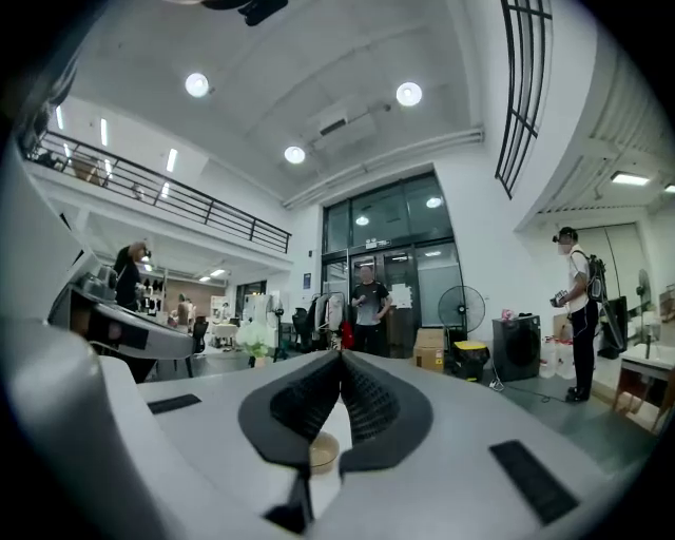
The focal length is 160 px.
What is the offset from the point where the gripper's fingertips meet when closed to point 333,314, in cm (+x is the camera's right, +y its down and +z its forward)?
(-20.9, 96.9, 380.4)

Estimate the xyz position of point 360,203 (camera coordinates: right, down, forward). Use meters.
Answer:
(0.576, -2.309, 4.940)

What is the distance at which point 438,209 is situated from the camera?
141.07 inches

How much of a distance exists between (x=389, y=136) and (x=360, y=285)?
4.472 m

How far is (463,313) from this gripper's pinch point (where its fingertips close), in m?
3.204

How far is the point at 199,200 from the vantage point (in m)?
3.102

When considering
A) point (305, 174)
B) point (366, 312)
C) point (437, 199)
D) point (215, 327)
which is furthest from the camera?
point (305, 174)

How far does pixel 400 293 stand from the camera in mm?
3717

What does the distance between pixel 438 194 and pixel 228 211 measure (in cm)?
583.6

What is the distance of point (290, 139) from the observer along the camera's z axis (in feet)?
12.969

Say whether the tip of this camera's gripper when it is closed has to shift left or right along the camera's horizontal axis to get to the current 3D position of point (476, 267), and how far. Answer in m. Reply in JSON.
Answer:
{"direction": "right", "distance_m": 2.691}

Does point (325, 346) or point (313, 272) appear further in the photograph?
point (313, 272)

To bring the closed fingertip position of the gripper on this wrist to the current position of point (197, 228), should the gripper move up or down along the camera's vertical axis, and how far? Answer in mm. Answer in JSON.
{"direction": "up", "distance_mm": 1082}

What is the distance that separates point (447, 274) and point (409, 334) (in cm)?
161.7

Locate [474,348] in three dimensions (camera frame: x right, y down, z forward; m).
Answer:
(1.896, 1.078, 1.799)

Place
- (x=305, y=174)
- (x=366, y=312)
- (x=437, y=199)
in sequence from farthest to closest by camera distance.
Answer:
(x=305, y=174)
(x=437, y=199)
(x=366, y=312)

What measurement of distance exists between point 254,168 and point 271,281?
13.916 feet

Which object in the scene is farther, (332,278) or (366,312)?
(332,278)

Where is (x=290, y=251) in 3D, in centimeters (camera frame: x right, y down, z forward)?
(-190.6, -82.0, 568.5)

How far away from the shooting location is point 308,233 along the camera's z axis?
535.5 cm

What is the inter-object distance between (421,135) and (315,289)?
545.9 centimetres

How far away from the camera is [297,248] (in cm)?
550.7

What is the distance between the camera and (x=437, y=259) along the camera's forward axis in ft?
11.146

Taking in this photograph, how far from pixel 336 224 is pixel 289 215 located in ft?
7.100

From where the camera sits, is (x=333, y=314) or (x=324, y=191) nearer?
(x=333, y=314)

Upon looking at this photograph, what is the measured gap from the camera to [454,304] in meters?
2.893

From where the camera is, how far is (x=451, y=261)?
3.205m
